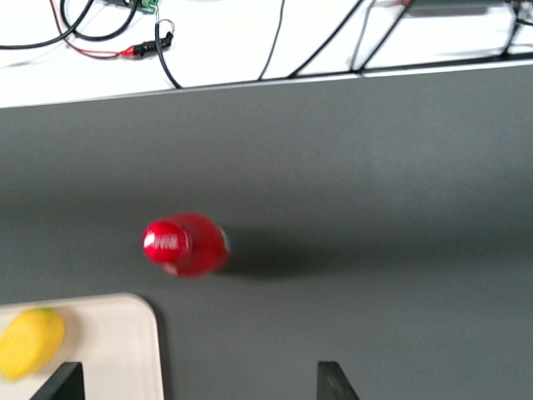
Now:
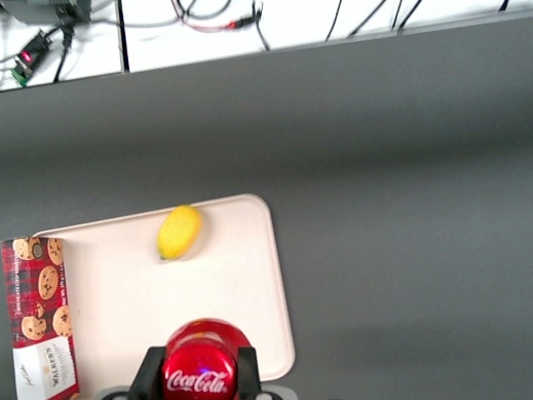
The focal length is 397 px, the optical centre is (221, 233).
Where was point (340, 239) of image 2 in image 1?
[257, 363]
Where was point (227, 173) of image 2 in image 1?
[109, 257]
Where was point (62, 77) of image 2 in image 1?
out of view
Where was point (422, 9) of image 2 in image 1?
[395, 43]
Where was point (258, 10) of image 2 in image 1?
[166, 34]
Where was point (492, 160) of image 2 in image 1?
[479, 266]
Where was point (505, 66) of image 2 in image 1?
[504, 132]
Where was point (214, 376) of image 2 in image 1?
out of view
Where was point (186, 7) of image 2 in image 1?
[72, 24]
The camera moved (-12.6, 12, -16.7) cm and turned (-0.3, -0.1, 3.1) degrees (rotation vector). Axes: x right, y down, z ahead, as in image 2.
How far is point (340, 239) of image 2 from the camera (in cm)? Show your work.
Match in image 1: (257, 363)
Lens distortion: small
Corrected for the turn = (257, 363) rotated by (0.3, 0.1, -3.1) degrees = (265, 359)
Parallax in y = 359 - 239 = 120 px
Pixels from centre = 359 - 233 = 126 px
Depth = (focal length · move down - pixels from centre · move ahead) / parallax = (397 · 12 - 126 · (-16.7)) / 120 = (4764 - (-2104.2)) / 120 = 6868.2 / 120 = 57.2 cm
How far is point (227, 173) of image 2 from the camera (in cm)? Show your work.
Match in image 1: (109, 257)
Lens distortion: small
Corrected for the turn = (109, 257) rotated by (0.3, 0.1, -3.1) degrees = (111, 261)
Parallax in x = 111 - 227 = -116 px
Pixels from centre = 111 - 221 = -110 px
Depth = (focal length · move right - pixels from centre · move ahead) / parallax = (397 · (-12.6) - (-110) · (-16.7)) / (-116) = (-5002.2 - 1837) / (-116) = -6839.2 / (-116) = 59.0 cm
